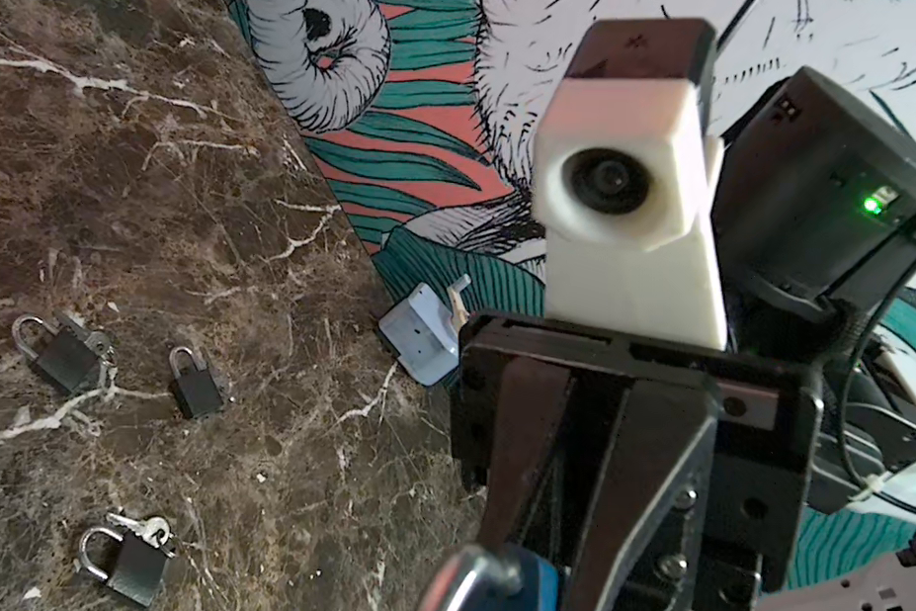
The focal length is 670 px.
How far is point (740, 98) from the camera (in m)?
0.657
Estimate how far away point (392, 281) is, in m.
0.864
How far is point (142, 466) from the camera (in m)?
0.425
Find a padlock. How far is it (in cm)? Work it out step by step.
Position in the image: (197, 395)
Opposite edges: (174, 349), (208, 414)
Apparent size = √((208 - 174)² + (414 - 349)²) = 73 px
Real size ≈ 5.3 cm
Depth = focal length × real size / apparent size = 670 × 5.3 / 73 = 48.6 cm
